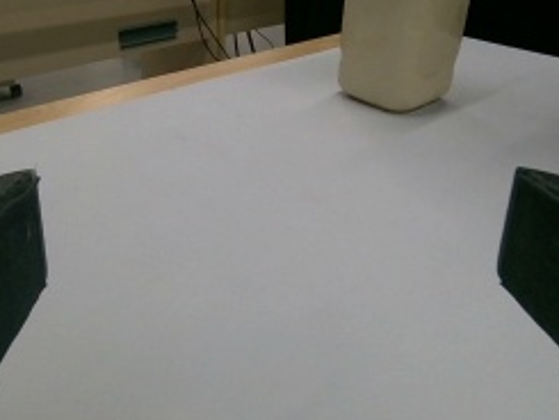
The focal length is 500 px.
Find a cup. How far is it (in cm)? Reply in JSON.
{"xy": [407, 3], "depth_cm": 37.3}
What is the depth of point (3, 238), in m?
0.079
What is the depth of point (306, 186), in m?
0.323
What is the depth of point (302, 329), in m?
0.217
